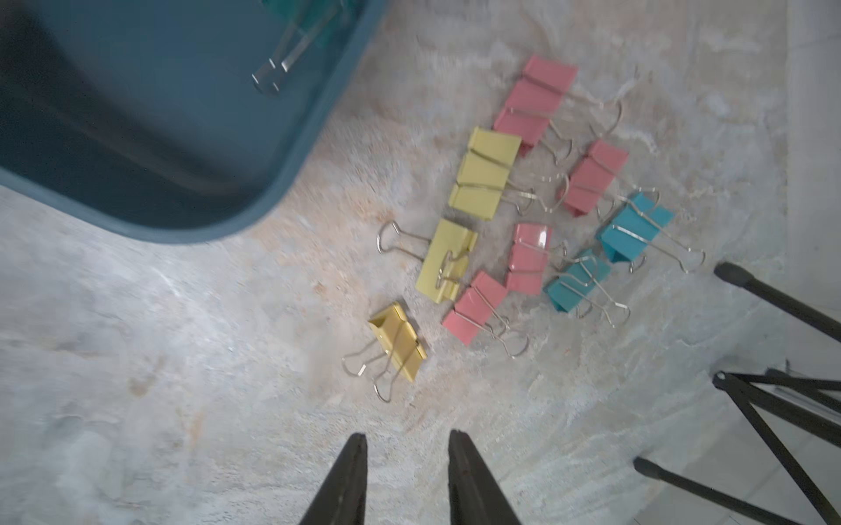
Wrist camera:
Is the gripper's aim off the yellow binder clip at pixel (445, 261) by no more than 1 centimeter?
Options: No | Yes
No

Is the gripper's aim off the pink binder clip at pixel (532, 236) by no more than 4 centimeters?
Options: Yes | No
No

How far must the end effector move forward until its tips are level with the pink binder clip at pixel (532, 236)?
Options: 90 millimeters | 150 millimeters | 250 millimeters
150 millimeters

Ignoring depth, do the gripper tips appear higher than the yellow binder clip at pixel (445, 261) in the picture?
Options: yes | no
no

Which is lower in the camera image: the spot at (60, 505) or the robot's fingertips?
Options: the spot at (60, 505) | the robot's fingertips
the spot at (60, 505)

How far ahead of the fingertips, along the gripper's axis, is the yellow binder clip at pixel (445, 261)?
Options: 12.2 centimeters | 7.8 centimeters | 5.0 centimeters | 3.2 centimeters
12.2 centimeters

